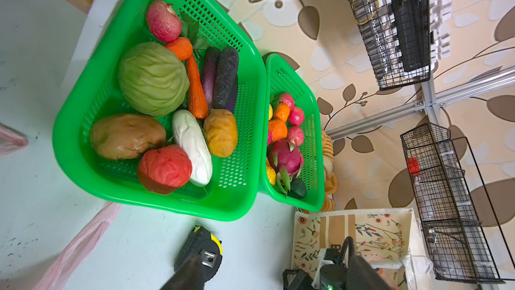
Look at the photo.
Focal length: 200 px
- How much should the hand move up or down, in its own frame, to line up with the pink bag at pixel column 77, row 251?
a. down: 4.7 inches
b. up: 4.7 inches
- a. down: 4.7 inches
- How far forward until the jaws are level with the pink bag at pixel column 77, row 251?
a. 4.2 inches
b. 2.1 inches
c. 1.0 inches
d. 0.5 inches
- a. 4.2 inches
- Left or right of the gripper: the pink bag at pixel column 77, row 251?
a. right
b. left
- b. left
